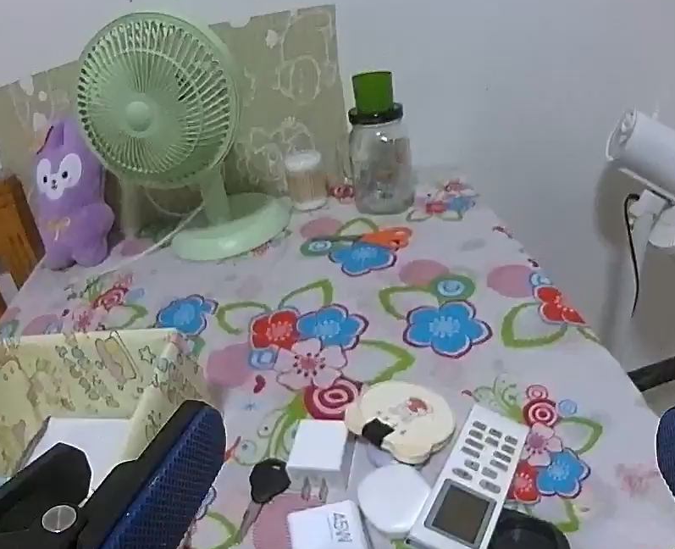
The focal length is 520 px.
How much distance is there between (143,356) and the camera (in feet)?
1.254

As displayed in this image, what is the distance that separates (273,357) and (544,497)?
27.2cm

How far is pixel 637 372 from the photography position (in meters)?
1.154

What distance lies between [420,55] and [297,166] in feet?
0.824

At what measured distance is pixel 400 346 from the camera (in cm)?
46.5

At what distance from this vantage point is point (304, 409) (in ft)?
1.375

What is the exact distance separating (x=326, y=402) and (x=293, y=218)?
375mm

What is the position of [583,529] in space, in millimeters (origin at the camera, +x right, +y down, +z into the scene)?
(147, 164, 273)

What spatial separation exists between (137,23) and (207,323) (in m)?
0.335

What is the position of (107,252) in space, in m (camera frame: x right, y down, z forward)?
(-0.358, -0.031, 0.754)

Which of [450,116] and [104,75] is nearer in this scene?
[104,75]

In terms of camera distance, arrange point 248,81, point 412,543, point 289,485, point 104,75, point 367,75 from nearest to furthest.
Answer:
1. point 412,543
2. point 289,485
3. point 104,75
4. point 367,75
5. point 248,81

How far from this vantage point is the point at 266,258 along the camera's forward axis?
0.651 metres

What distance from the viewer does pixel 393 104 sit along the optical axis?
2.124ft

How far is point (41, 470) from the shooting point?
11.9cm

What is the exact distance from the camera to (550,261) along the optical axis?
3.089ft

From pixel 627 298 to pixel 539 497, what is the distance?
0.873m

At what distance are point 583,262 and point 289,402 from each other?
2.473 ft

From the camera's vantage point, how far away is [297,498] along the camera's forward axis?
34.4 cm

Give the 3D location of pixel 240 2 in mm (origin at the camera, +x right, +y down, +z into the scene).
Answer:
(-156, -386, 673)

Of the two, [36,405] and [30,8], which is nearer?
[36,405]

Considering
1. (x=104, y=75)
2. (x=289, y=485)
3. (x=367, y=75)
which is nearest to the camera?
(x=289, y=485)
